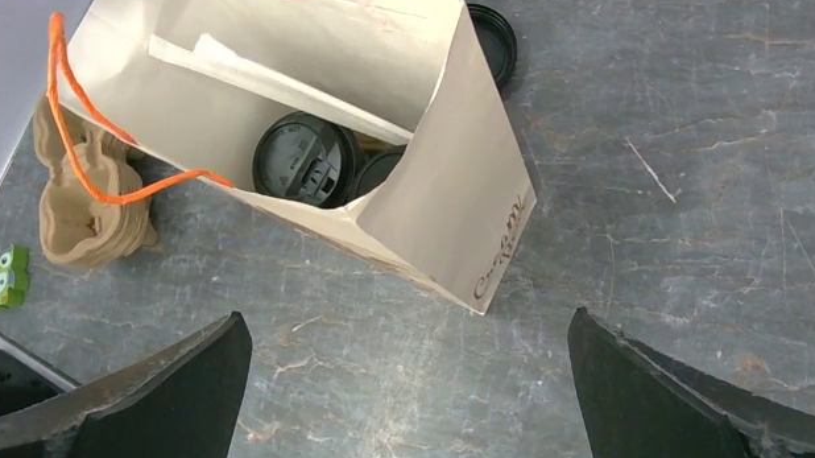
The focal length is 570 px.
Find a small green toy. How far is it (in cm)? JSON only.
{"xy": [3, 265], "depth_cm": 65.8}
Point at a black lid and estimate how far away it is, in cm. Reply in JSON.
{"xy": [492, 25], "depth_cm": 52.3}
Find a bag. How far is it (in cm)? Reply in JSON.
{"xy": [364, 41], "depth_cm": 34.3}
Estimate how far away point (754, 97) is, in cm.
45.5
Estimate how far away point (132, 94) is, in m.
0.35
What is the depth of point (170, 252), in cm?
60.6
